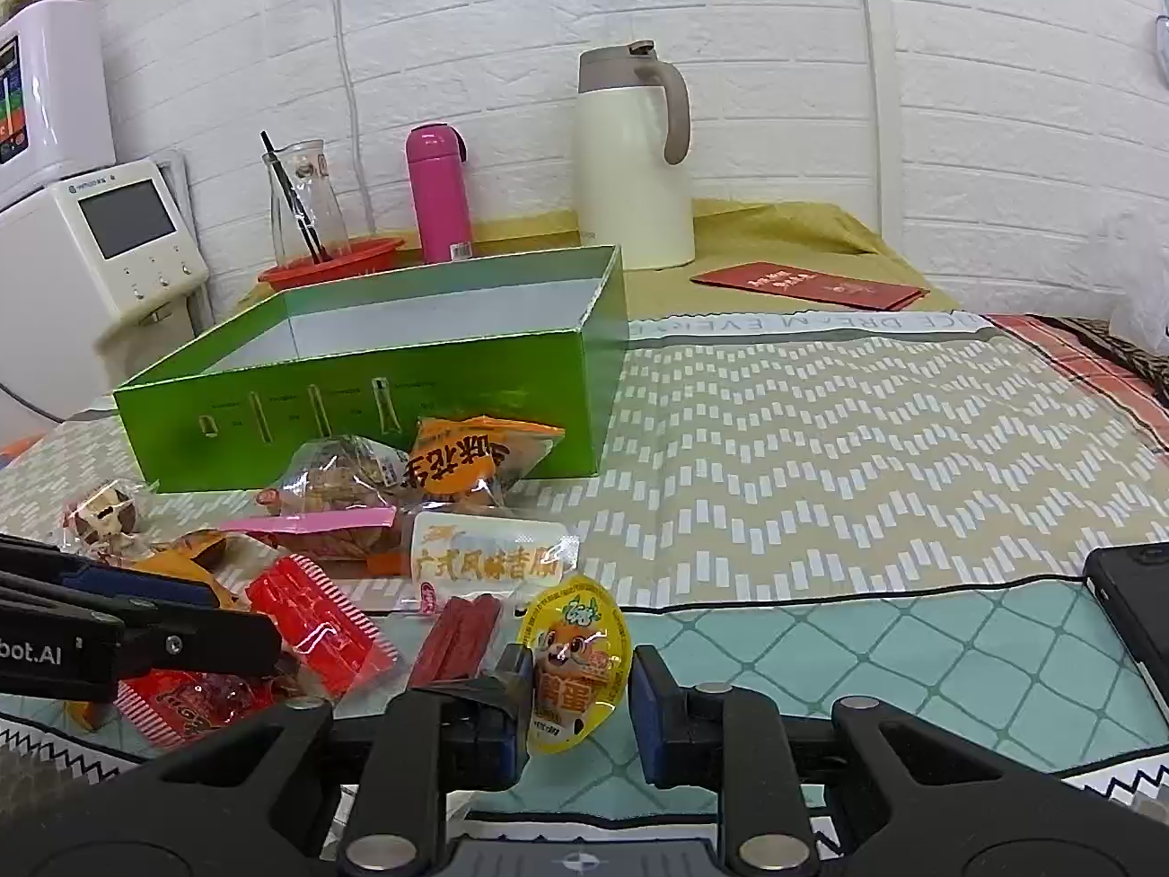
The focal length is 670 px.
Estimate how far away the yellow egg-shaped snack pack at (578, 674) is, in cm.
14.7
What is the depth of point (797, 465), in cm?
29.3
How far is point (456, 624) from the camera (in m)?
0.214
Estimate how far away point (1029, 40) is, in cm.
58.1
